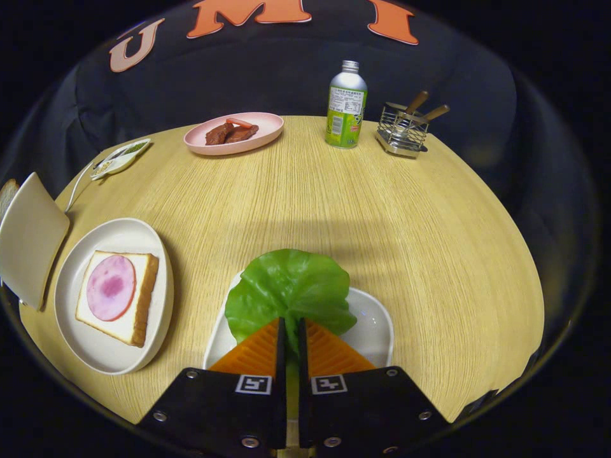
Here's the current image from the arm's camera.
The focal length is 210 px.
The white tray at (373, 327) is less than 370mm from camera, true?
Yes.

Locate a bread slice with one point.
(135, 319)

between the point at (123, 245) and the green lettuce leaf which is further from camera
The point at (123, 245).

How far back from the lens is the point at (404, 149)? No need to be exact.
Around 334mm.

